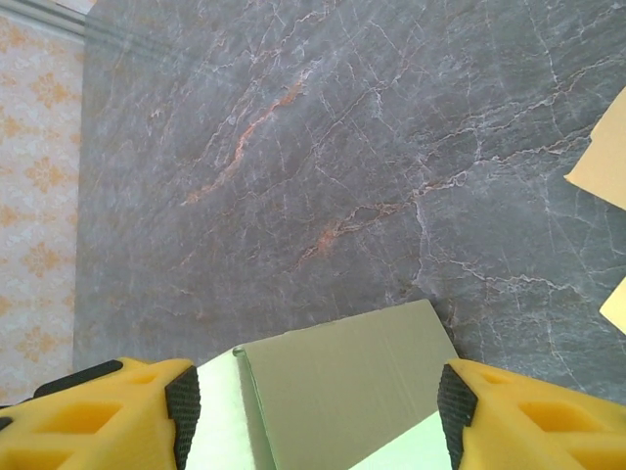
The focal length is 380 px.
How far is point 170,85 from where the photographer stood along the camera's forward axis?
0.376 m

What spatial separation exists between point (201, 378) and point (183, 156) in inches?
10.75

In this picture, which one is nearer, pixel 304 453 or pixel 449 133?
pixel 304 453

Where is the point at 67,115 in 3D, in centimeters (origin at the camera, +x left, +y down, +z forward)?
(43.2, -20.2, 65.4)

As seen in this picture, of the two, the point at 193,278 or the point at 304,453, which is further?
the point at 193,278

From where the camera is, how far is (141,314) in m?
0.411

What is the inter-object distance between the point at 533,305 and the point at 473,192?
0.051 meters

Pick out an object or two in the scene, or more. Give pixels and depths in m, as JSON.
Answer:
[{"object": "grey-green box panel", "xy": [342, 382], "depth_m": 0.118}]

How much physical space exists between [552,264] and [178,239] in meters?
0.304

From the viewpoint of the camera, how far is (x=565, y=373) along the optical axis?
138mm

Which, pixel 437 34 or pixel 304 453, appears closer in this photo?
pixel 304 453

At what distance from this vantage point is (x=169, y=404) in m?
0.077

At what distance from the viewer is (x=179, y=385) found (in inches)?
3.21

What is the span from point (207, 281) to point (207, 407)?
20.4cm

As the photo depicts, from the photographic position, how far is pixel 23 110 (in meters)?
0.612

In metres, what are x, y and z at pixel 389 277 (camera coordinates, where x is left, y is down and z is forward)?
(-0.037, 0.023, 0.192)

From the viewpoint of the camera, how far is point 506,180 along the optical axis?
0.507ft

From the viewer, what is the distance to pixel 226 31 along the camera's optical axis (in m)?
0.307
